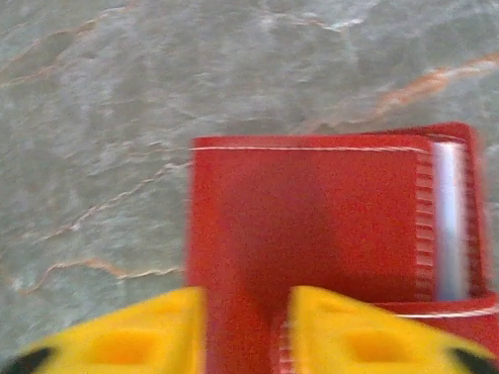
Question: What side-to-side motion aligns the claw with the red wallet at (x=327, y=243) (mm)?
Answer: Right 18 mm.

Question: Quick check: fingertips to the red wallet at (x=327, y=243), along the approach axis, how far (mm)?
Answer: Approx. 6 mm.

Question: In the camera on the hand, the red wallet at (x=327, y=243) is how much up or down from the gripper center line (mm)?
Answer: Up 14 mm.

